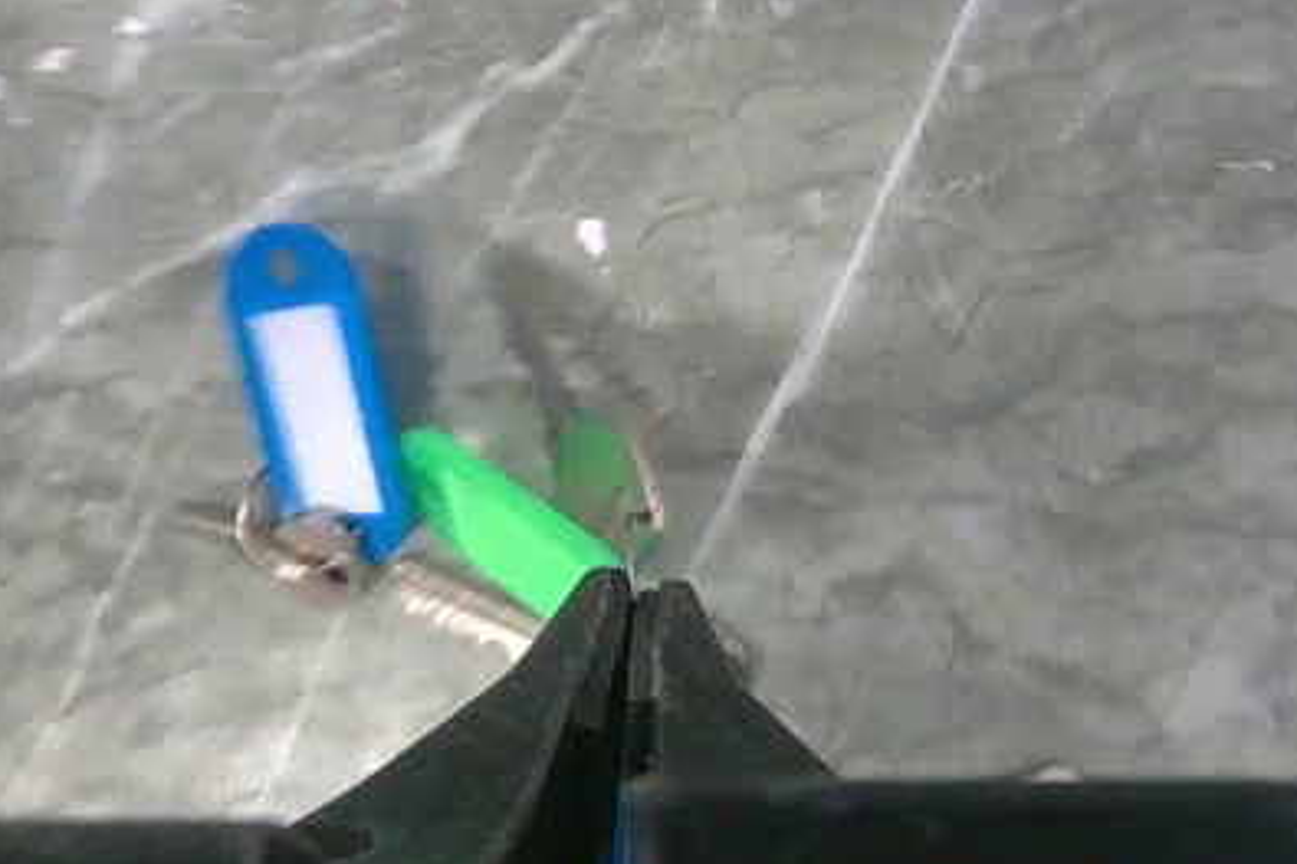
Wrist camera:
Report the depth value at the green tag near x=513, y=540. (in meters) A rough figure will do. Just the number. 0.17
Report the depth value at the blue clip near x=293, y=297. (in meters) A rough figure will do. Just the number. 0.17
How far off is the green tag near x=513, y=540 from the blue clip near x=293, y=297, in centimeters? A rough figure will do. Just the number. 4
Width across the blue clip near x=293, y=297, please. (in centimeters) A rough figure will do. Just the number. 2
